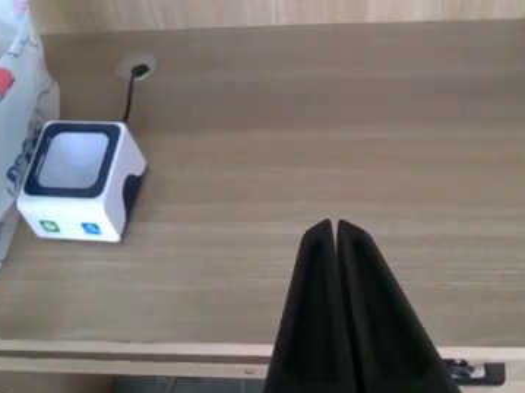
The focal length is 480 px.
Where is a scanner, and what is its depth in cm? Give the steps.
Location: (78, 178)
Opposite edges: (62, 238), (105, 122)
Apparent size = √((105 − 62)² + (238 − 122)²) = 124 px
Real size ≈ 12.9 cm
Depth = focal length × real size / apparent size = 480 × 12.9 / 124 = 49.9 cm
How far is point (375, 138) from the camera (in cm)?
55.7
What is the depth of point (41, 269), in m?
0.48
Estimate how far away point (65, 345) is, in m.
0.45
